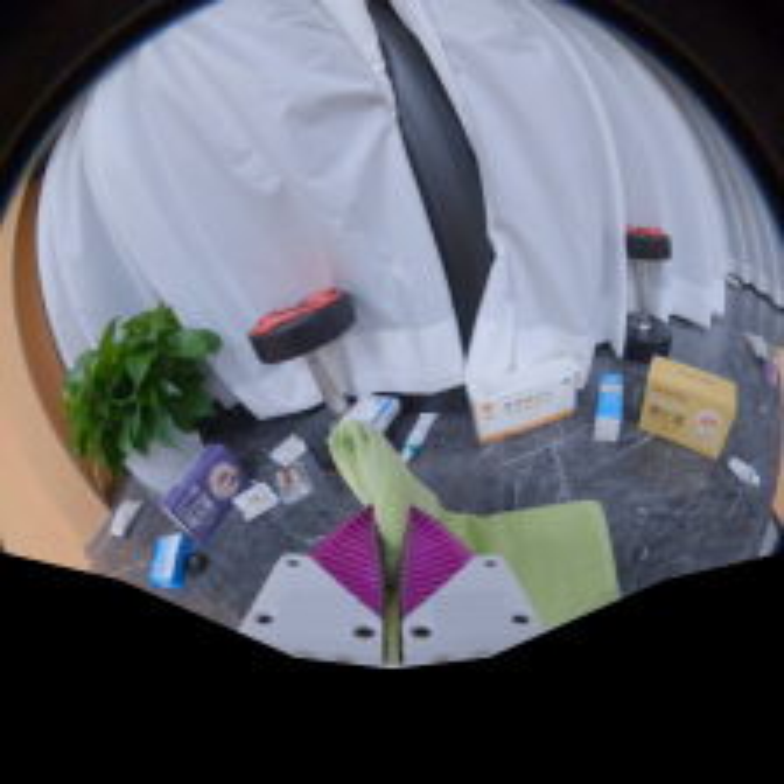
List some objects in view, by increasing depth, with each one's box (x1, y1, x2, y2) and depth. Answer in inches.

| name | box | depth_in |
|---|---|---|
| blue and white box | [150, 536, 189, 588] | 14.1 |
| black round cap | [186, 553, 210, 578] | 14.4 |
| red and black dumbbell | [248, 287, 357, 469] | 14.7 |
| blue and white box | [595, 374, 623, 441] | 14.9 |
| white and orange box | [469, 357, 581, 444] | 16.4 |
| purple box | [161, 444, 248, 546] | 17.3 |
| small white packet | [231, 483, 280, 522] | 19.1 |
| small white packet | [276, 462, 312, 504] | 19.7 |
| white tube | [402, 413, 438, 462] | 21.2 |
| small white packet | [270, 434, 308, 469] | 23.2 |

